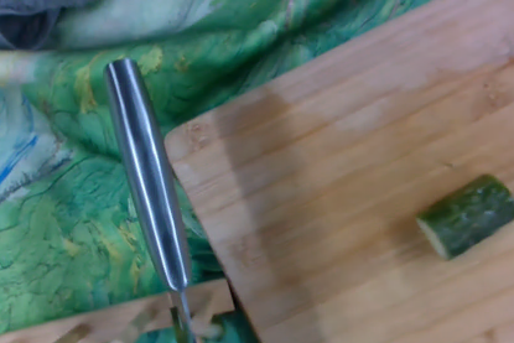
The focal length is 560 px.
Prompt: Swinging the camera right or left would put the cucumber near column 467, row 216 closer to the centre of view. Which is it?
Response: right

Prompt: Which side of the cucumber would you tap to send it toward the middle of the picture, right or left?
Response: right

